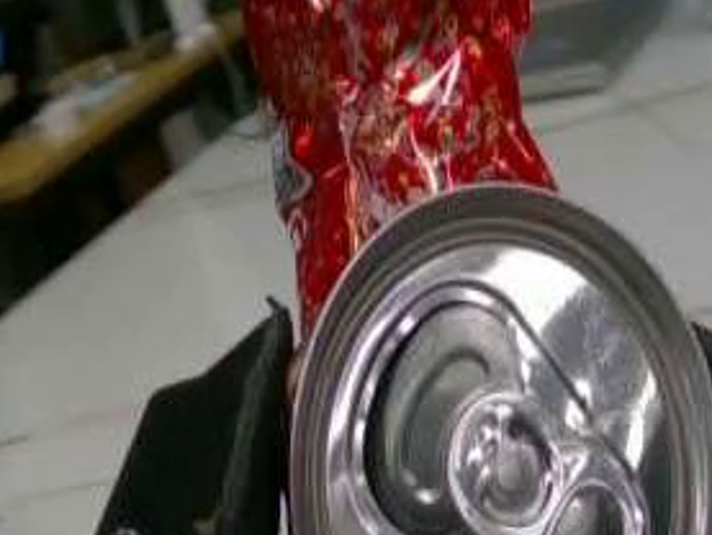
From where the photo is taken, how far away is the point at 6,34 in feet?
7.499

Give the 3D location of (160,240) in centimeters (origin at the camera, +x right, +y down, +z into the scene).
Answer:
(-22.5, -2.2, 98.1)

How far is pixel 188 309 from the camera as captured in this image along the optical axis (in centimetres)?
78.9

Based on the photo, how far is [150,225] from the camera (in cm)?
104.2

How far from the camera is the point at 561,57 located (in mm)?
830

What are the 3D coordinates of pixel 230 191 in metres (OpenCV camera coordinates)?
(-0.149, -0.066, 1.017)

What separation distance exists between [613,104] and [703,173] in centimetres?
17.4

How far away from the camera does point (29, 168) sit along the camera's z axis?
1.855 m

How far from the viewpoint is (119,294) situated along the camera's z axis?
90.4 centimetres

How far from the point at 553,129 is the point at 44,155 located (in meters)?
1.419

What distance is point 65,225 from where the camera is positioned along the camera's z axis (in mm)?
1863

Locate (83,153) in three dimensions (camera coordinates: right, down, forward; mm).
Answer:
(-592, -184, 1865)

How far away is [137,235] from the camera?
3.402 ft

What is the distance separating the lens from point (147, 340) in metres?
0.775
